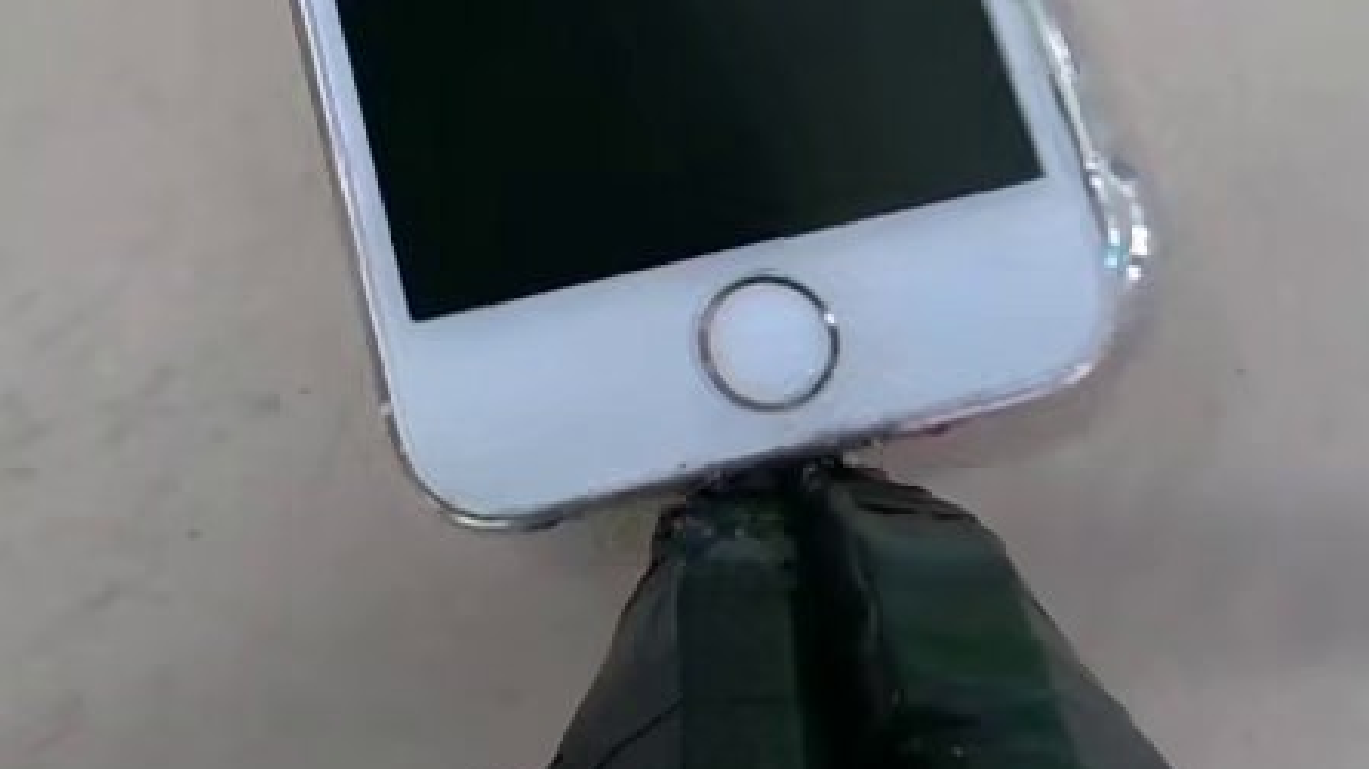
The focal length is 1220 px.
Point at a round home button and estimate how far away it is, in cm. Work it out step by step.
Position in the image: (770, 339)
Endpoints: (699, 344), (835, 344)
Size in the image = 835 - 699 = 136 px
True size ≈ 1.1 cm
Distance from the camera = focal length × true size / size in the image = 1220 × 1.1 / 136 = 9.9 cm
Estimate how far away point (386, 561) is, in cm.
10.3
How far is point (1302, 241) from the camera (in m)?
0.108
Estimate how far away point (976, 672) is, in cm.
6.5
